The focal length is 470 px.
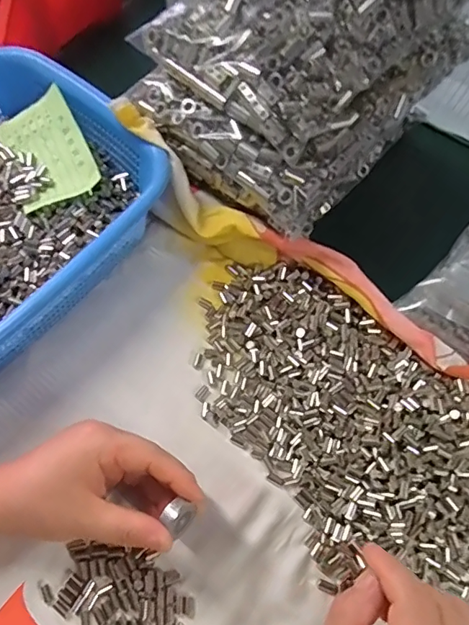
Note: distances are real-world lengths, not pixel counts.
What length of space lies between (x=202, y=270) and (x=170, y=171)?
8.2cm

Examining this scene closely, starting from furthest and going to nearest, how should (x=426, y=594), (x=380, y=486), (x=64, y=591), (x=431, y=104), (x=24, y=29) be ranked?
(x=431, y=104), (x=24, y=29), (x=380, y=486), (x=64, y=591), (x=426, y=594)

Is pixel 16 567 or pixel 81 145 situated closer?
pixel 16 567

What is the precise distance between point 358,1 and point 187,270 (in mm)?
203

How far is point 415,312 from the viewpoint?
0.37 metres

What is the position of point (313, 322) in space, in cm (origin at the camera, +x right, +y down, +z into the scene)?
(5.6, 1.1, 37.0)

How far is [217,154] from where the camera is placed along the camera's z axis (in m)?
0.34

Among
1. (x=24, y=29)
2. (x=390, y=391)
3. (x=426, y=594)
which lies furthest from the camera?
(x=24, y=29)

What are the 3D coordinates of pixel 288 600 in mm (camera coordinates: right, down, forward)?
(34, 187, 288)

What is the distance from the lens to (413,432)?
1.070 feet

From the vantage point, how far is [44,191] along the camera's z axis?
373mm

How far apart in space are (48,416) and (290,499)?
18.3 cm

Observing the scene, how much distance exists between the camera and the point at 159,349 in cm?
36.4

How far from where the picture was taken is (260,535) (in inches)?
12.03

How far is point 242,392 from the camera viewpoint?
352 millimetres

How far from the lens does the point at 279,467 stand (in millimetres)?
328

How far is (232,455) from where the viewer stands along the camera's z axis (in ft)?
1.07

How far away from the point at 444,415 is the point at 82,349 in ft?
0.86

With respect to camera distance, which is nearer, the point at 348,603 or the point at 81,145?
the point at 348,603

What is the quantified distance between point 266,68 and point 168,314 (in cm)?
17.5

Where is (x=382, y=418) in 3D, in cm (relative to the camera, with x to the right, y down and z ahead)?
(9.9, 7.6, 33.3)

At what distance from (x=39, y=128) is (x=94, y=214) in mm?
89

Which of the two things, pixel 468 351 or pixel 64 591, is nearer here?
pixel 64 591
